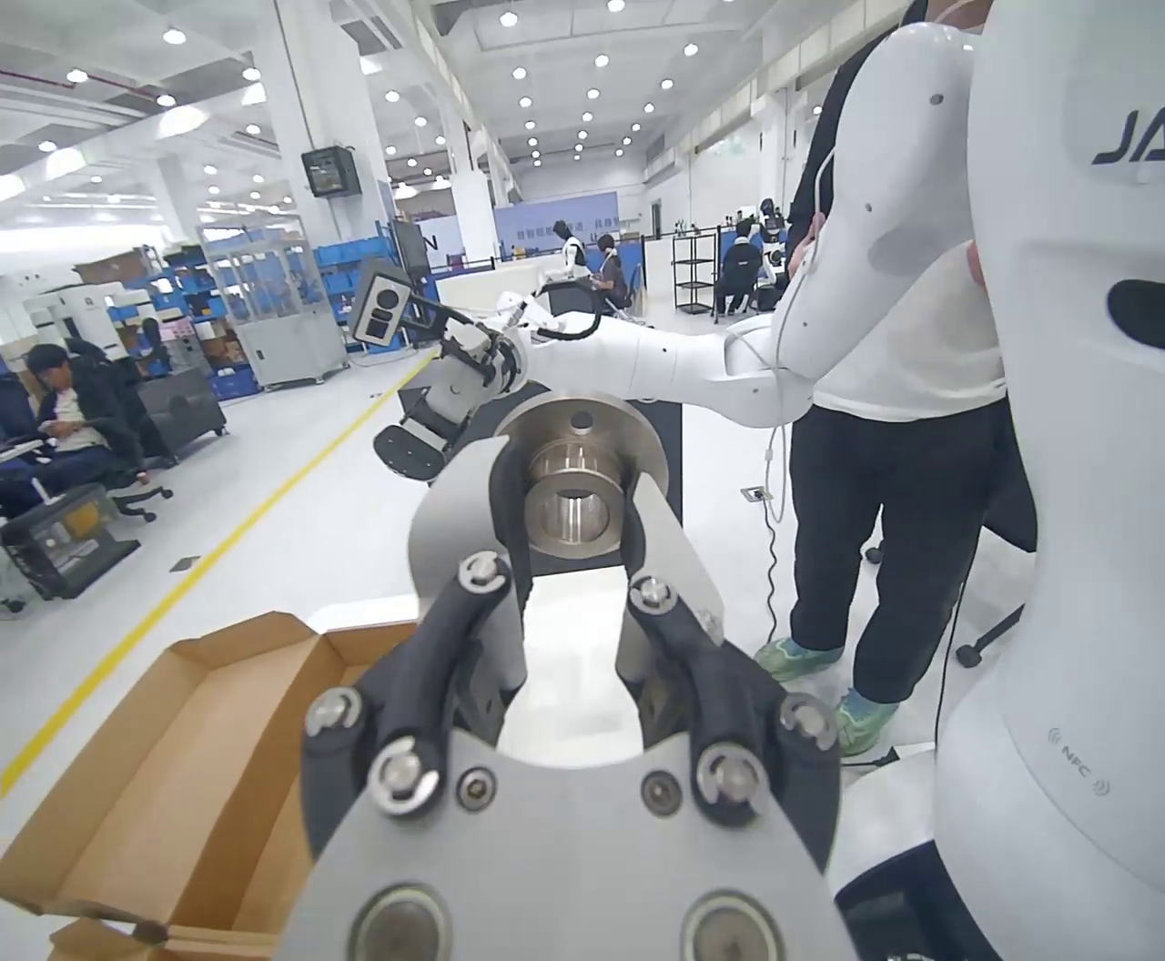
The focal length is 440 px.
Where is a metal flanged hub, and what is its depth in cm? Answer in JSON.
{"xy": [580, 449], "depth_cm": 12.9}
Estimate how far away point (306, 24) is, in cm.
431.6
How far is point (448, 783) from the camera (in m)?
0.06
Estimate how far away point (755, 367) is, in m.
0.48
